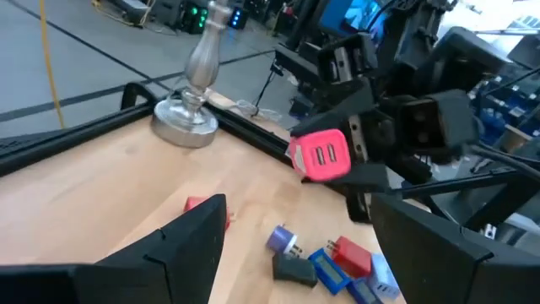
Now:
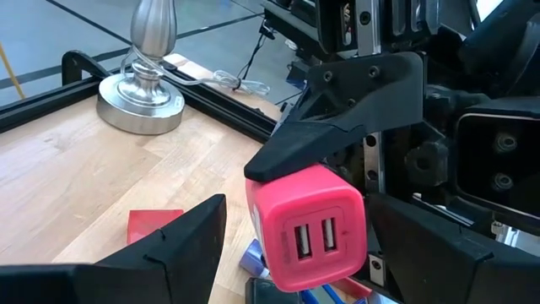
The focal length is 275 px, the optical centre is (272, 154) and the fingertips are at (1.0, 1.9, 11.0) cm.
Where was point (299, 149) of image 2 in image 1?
[315, 122]
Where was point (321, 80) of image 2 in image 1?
[321, 97]
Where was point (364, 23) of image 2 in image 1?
[341, 66]
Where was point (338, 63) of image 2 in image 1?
[330, 86]
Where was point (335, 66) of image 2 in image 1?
[328, 88]
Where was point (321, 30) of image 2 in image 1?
[319, 69]
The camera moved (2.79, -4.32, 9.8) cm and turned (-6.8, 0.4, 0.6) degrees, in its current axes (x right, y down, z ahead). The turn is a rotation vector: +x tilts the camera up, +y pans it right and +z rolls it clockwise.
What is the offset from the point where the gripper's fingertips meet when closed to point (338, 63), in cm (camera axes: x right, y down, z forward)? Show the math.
Same point in image 1: (330, 86)
Lens distortion: too large to triangulate
Depth ≈ 13.3 cm
Right of the camera = (x − centre x) × depth / focal length = (338 − 272) × 13.3 / 275 = 3.2 cm
Down from the camera = (y − centre y) × depth / focal length = (63 − 154) × 13.3 / 275 = -4.4 cm
Offset = (right, down, depth) − fingertips = (3.2, -4.4, 13.3) − (1.0, 1.9, 11.0) = (2.2, -6.3, 2.3) cm
Between the fingers? no
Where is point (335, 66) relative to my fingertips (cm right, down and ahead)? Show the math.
Same point in image 1: (328, 88)
Lens distortion: too large to triangulate
Depth ≈ 13.4 cm
Right of the camera = (x − centre x) × depth / focal length = (335 − 272) × 13.4 / 275 = 3.1 cm
Down from the camera = (y − centre y) × depth / focal length = (66 − 154) × 13.4 / 275 = -4.3 cm
Offset = (right, down, depth) − fingertips = (3.1, -4.3, 13.4) − (1.0, 1.9, 11.0) = (2.1, -6.2, 2.4) cm
Between the fingers? no
